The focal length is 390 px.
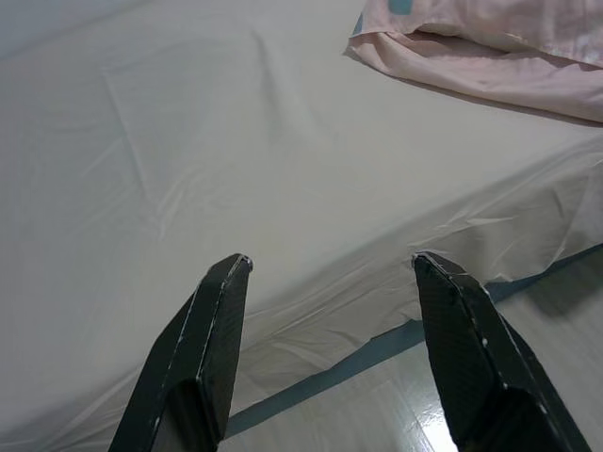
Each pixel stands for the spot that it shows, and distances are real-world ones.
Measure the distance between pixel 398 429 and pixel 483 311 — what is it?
2.315 feet

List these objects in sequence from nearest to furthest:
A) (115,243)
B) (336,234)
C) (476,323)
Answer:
(476,323) → (336,234) → (115,243)

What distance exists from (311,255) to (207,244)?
126 millimetres

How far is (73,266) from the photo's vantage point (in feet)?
1.545

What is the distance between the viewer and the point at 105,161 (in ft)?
1.861

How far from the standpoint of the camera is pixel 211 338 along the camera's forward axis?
74mm

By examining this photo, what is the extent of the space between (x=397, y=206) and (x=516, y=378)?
1.203ft

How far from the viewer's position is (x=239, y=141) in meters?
0.520

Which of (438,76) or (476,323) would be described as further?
(438,76)

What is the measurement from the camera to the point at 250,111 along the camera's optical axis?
54.8 centimetres

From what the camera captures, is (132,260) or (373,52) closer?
(132,260)

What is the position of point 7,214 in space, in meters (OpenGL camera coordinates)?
(-0.439, 0.015, -0.553)

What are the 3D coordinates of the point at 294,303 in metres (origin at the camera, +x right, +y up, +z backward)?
(-0.010, -0.086, -0.407)

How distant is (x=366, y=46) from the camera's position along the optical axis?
0.539 metres

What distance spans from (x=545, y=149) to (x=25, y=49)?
1059 millimetres

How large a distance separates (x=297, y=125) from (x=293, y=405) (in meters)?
0.526

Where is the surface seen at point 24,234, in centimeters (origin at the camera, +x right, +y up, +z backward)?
(-39.0, -1.4, -52.2)

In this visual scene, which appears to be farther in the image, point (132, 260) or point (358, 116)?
point (358, 116)

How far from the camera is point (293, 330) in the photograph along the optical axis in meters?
0.432

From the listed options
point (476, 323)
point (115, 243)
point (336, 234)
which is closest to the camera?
point (476, 323)

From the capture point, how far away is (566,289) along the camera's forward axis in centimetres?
79.3

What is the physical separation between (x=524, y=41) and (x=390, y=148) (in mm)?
219

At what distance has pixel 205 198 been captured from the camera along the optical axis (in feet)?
1.574
